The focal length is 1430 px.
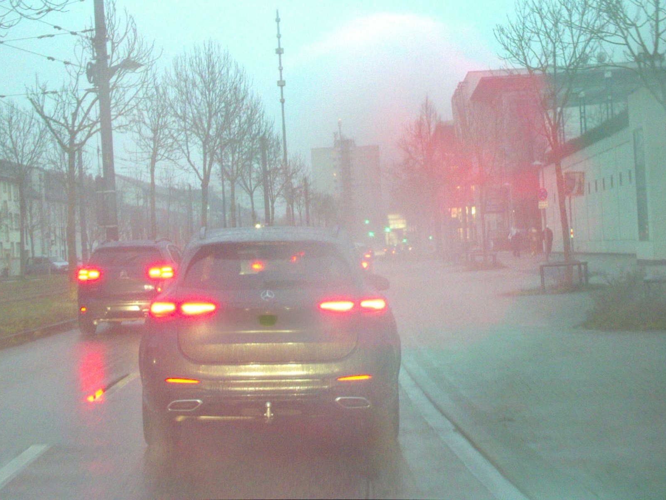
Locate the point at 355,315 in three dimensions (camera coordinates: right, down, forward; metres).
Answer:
(0.15, 0.43, 9.41)

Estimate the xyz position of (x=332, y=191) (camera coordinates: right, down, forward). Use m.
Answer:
(0.00, -0.39, 9.41)

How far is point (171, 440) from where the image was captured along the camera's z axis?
364 inches

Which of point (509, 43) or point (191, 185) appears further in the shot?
point (509, 43)

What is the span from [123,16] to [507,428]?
24.3 metres

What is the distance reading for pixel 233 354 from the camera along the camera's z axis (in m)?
9.32

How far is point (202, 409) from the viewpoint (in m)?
9.29

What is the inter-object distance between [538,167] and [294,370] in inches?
2233

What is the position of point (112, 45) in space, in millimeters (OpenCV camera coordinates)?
(-5183, -4774, 33479)

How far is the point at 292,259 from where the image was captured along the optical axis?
9370mm

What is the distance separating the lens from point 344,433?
9.29 meters

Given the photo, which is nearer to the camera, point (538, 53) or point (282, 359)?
point (282, 359)

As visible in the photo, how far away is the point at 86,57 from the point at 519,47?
10.1 metres

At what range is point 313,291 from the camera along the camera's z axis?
9368mm

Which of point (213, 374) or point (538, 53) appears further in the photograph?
point (538, 53)

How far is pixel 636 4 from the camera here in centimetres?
2119

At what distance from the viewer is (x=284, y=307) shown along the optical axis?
9.36 metres

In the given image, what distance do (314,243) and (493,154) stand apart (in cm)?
5039

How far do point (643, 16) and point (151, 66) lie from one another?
15912mm

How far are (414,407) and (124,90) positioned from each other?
25321 mm

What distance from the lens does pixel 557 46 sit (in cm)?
3240
